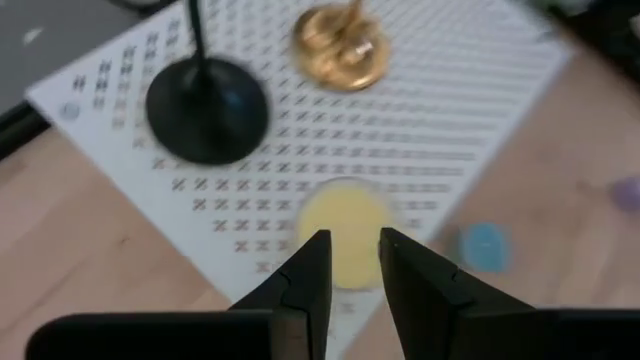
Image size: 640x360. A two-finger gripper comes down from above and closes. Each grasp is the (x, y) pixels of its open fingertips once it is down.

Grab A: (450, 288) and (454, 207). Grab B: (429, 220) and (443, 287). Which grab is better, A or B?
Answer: A

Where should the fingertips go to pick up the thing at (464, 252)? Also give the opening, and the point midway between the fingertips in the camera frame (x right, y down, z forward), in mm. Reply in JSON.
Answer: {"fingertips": [[461, 218], [474, 282]], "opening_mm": 68, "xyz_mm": [153, 70, 340]}

